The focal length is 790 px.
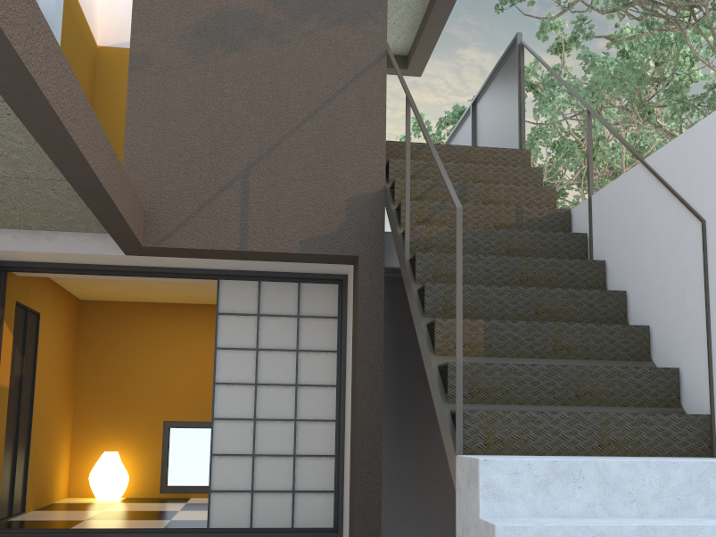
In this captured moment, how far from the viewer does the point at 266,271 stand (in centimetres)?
590

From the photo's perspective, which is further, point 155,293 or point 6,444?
point 155,293

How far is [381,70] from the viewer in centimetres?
560

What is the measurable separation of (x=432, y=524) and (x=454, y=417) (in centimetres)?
230

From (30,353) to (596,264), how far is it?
15.7 feet

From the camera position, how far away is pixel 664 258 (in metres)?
3.86

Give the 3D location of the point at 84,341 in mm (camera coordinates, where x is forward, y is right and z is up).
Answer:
(8352, -2900, -773)

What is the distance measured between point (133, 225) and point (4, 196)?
730 millimetres

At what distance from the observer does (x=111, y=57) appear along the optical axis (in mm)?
8995

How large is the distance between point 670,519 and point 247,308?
373 centimetres

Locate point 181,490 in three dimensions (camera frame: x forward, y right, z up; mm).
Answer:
(8185, -1857, -2330)

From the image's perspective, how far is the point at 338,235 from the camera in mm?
5330

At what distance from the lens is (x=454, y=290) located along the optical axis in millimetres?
4105

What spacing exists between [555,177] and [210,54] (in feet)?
27.8

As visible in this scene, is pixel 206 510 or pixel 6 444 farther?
pixel 206 510

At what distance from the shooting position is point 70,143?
3296mm

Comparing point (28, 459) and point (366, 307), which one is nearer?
point (366, 307)

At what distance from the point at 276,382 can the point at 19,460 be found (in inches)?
93.7

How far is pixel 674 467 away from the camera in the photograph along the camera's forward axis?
9.66 ft

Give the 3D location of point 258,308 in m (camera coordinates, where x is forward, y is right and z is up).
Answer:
(5.93, -0.75, -0.30)

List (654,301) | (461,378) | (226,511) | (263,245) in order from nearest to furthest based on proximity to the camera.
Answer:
1. (461,378)
2. (654,301)
3. (263,245)
4. (226,511)

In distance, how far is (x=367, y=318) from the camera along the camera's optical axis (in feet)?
17.2

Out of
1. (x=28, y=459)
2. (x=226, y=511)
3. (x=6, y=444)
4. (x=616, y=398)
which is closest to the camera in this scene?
(x=616, y=398)
